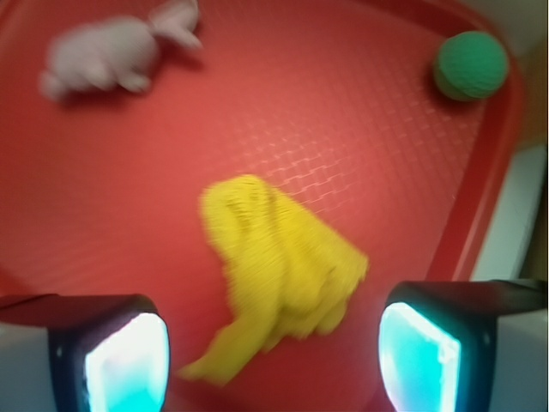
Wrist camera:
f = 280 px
Is pixel (22, 65) less than 13in from the camera? True or false?
true
Is pixel (95, 258) less than 4in from the camera? True or false?
false
Is pixel (364, 109) less than 4in from the camera? True or false?
false
Is pixel (154, 281) less than 20in from the camera? True or false?
true
Is pixel (201, 188) less than 5in from the camera? True or false?
false
Is pixel (248, 136) less than 4in from the camera? True or false?
false
